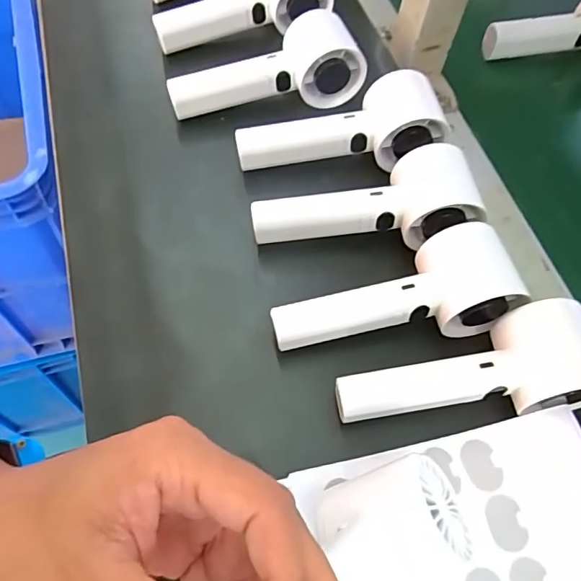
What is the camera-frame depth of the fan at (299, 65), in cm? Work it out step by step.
Edge pixels: (178, 120), (351, 34)
True size parallel to the image plane ≈ 15.9 cm
Apparent size = √((351 - 178)² + (120 - 34)²) = 193 px
Focal length ≈ 520 px
Depth = focal length · true size / apparent size = 520 · 15.9 / 193 = 42.8 cm
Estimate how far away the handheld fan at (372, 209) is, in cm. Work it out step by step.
Edge pixels: (259, 244), (472, 174)
True size parallel to the image plane ≈ 15.8 cm
Apparent size = √((472 - 259)² + (244 - 174)²) = 224 px
Depth = focal length · true size / apparent size = 520 · 15.8 / 224 = 36.7 cm
